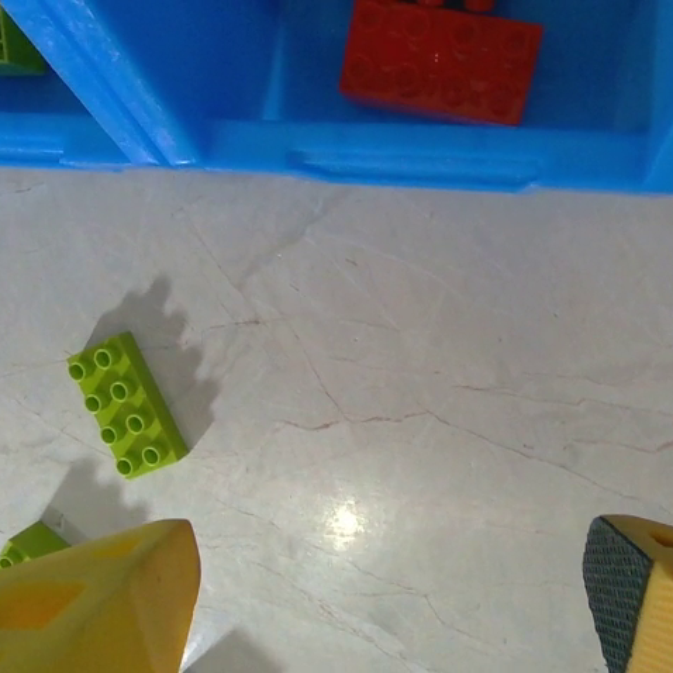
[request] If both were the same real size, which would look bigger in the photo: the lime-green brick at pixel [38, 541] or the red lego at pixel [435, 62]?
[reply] The red lego
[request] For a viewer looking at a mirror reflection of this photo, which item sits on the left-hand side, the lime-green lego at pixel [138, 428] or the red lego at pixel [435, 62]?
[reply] The red lego
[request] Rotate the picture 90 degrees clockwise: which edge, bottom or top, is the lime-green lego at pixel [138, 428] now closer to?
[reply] Top
